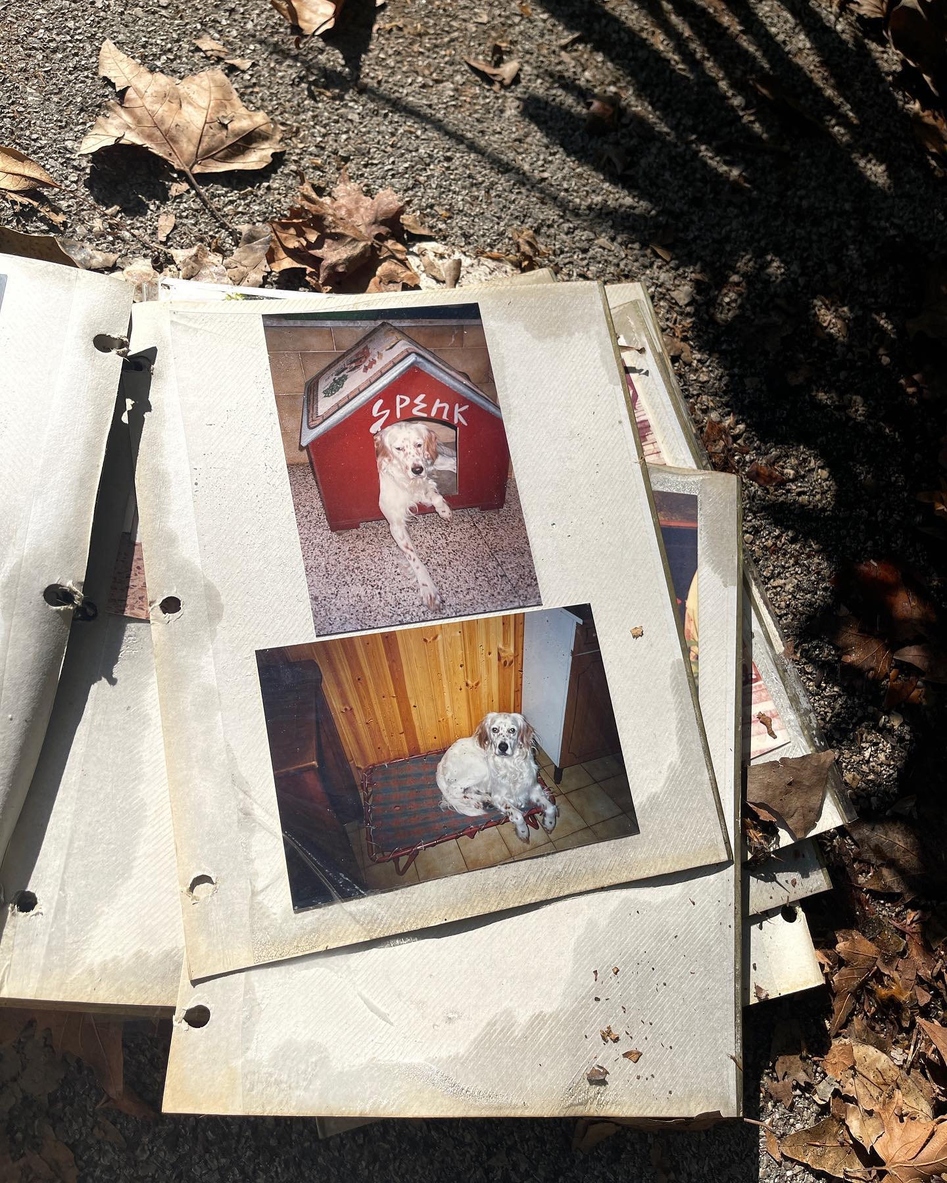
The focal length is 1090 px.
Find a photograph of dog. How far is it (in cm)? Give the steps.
Location: (442, 749)
Opposite edges: (275, 781), (612, 717)
Size in pixels = √((612 - 275)² + (781 - 717)²) = 343 px
Physical size ≈ 12.9 cm
Distance from the camera = focal length × physical size / size in pixels = 1090 × 12.9 / 343 = 41.0 cm
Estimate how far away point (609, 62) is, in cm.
55.5
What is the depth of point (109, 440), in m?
0.416
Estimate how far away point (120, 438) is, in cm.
41.8
